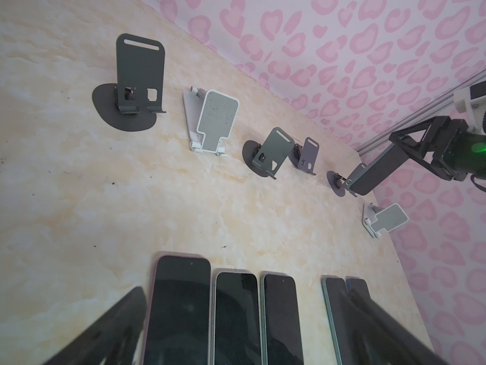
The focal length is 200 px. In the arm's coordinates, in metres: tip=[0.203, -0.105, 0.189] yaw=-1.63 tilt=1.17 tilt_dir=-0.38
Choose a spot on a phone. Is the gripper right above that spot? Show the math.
Phone: at (280, 320)
Where the gripper would land: (138, 319)
Error right in the image ≈ 0.200 m
Error up in the image ≈ 0.001 m
Image right, in the arm's axes = (cos(yaw), sin(yaw)) = (cos(-1.63), sin(-1.63)) = (-0.059, -0.998)
Image up, in the arm's axes = (-sin(yaw), cos(yaw)) = (0.998, -0.059)
Move = error right × image right + error up × image up = 0.200 × (-0.059, -0.998) + 0.001 × (0.998, -0.059) = (-0.011, -0.200) m
New position = tip + move = (0.203, -0.105) + (-0.011, -0.200) = (0.192, -0.305) m
Length of the move = √((-0.011)² + (-0.200)²) = 0.200 m
Lined up (within 0.02 m)? 0.200 ≥ 0.02, so no
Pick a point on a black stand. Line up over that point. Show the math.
Black stand: at (127, 103)
Where the gripper would land: (138, 319)
Error right in the image ≈ -0.084 m
Error up in the image ≈ 0.217 m
Image right, in the arm's axes = (cos(yaw), sin(yaw)) = (cos(-1.63), sin(-1.63)) = (-0.059, -0.998)
Image up, in the arm's axes = (-sin(yaw), cos(yaw)) = (0.998, -0.059)
Move = error right × image right + error up × image up = -0.084 × (-0.059, -0.998) + 0.217 × (0.998, -0.059) = (0.222, 0.071) m
New position = tip + move = (0.203, -0.105) + (0.222, 0.071) = (0.425, -0.034) m
Length of the move = √(0.222² + 0.071²) = 0.233 m
Lined up before the move (within 0.02 m)? 0.233 ≥ 0.02, so no
